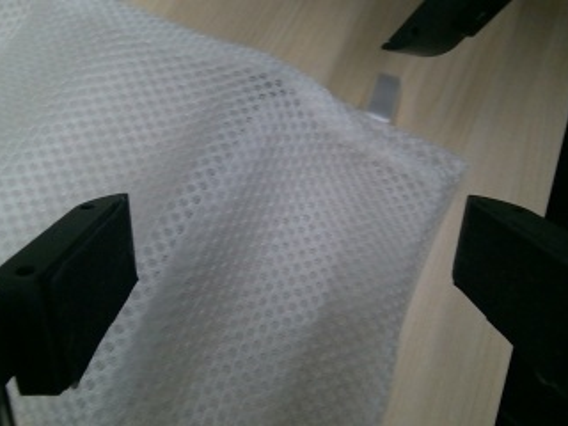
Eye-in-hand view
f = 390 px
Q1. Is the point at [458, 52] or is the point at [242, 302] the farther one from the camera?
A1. point at [458, 52]

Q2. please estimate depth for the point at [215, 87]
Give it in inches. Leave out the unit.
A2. 6.2

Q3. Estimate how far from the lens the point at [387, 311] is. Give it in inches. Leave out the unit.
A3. 5.8

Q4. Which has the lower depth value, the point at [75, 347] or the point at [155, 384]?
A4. point at [75, 347]

